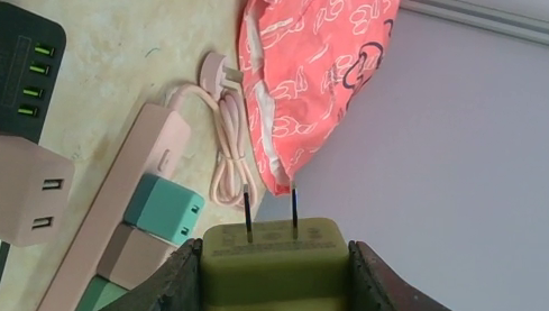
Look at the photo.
<question>Locate the pink power strip with one point. Format: JSON</question>
<answer>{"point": [129, 182]}</answer>
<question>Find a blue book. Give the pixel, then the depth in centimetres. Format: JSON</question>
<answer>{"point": null, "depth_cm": null}</answer>
<question>Give a pixel on a plug, and its distance along the optical axis in centimetres. Format: JSON</question>
<answer>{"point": [275, 272], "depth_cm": 12.5}</answer>
<question>Locate a pink adapter with one point. Format: JSON</question>
<answer>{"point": [6, 185]}</answer>
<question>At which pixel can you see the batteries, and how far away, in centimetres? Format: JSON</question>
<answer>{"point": null, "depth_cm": null}</answer>
